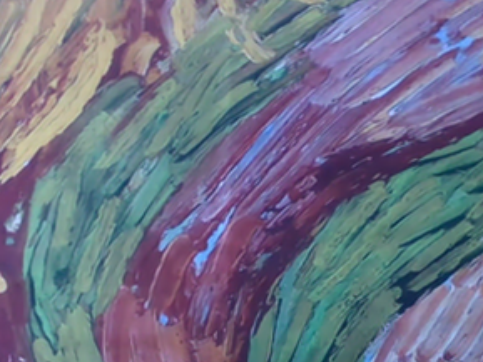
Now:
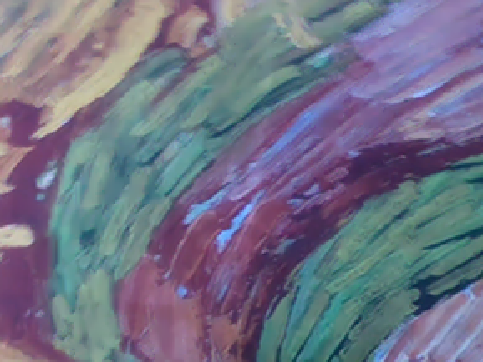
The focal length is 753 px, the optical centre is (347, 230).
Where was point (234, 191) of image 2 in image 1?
[206, 211]
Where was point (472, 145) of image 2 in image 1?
[435, 139]
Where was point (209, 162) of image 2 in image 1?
[177, 186]
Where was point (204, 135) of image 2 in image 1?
[169, 160]
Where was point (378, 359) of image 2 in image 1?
[368, 361]
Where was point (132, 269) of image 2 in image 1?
[111, 303]
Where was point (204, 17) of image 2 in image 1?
[156, 42]
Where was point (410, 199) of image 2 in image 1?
[380, 199]
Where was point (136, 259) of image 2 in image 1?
[113, 292]
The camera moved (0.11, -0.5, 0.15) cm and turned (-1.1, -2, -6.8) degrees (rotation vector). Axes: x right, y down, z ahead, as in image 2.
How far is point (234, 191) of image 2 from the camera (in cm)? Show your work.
Match in image 1: (206, 211)
Lens distortion: small
Corrected for the turn = (206, 211) rotated by (1.1, 2, 6.8) degrees = (237, 182)
Disparity in y = 182 - 191 = -9 px, too small to triangulate
Depth by eye ≈ 42.9 cm
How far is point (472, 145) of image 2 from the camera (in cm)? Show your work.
Match in image 1: (435, 139)
Lens distortion: small
Corrected for the turn = (435, 139) rotated by (1.1, 2, 6.8) degrees = (473, 137)
Disparity in y = 137 - 145 = -8 px, too small to triangulate
Depth by eye ≈ 42.0 cm
